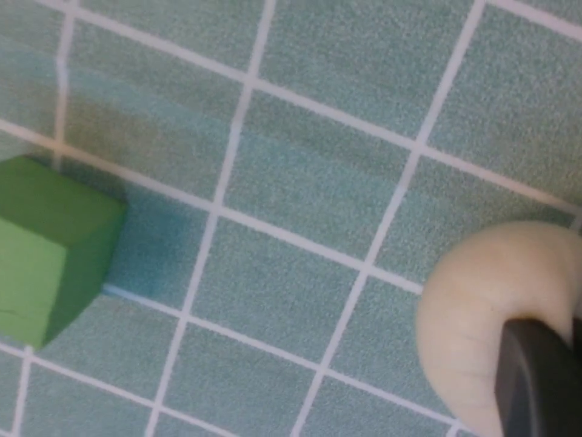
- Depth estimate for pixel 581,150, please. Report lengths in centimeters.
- 14.2 centimeters
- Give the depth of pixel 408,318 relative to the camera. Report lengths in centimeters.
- 16.8 centimeters
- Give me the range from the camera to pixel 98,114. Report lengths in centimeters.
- 16.2 centimeters
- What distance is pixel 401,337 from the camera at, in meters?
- 0.171 meters
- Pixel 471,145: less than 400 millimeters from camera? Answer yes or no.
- yes
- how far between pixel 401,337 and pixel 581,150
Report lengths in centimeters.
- 7.5 centimeters
